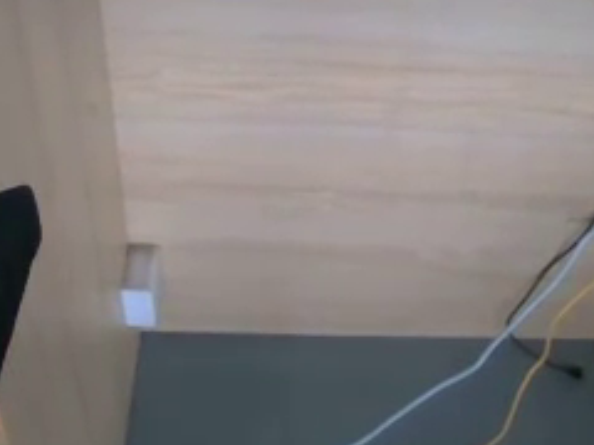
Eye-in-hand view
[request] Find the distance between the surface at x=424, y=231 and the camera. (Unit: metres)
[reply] 1.145 metres
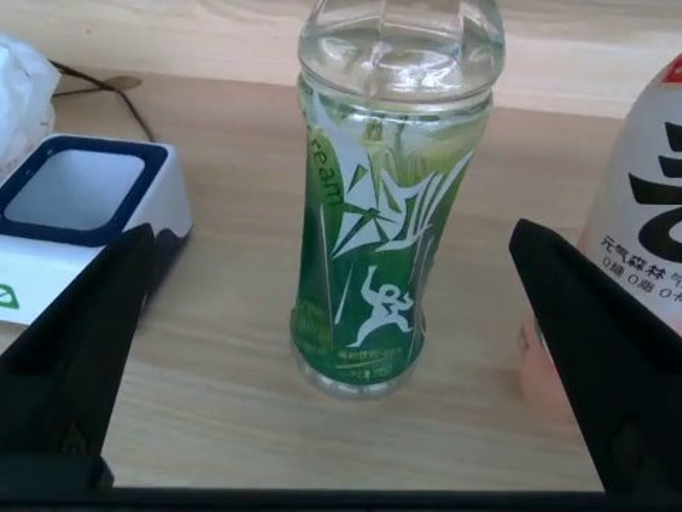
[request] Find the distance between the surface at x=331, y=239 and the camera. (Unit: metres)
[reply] 0.179 metres
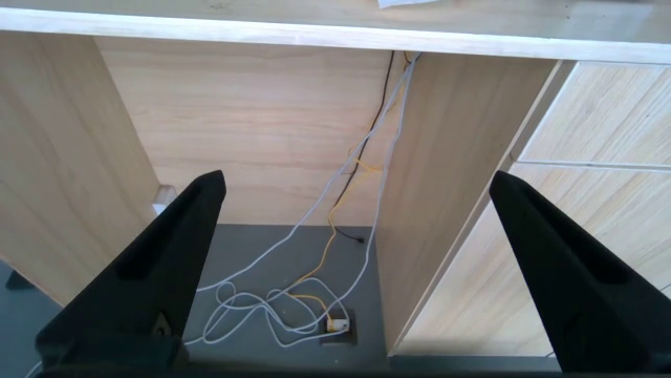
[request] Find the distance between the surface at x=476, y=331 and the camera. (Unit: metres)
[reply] 0.839 metres
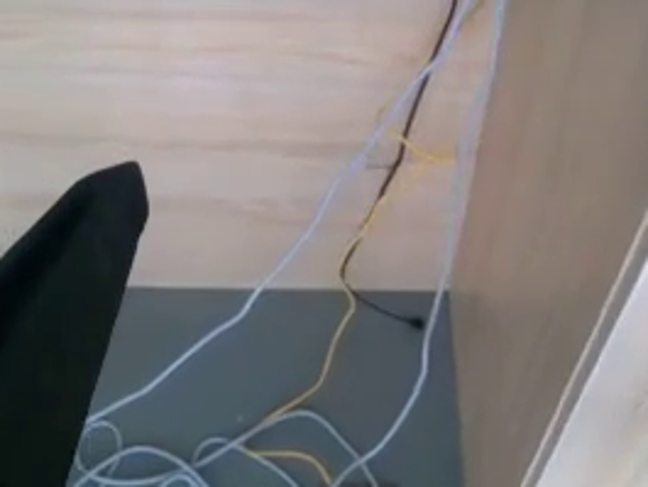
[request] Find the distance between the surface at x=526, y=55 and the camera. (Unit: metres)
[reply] 0.818 metres
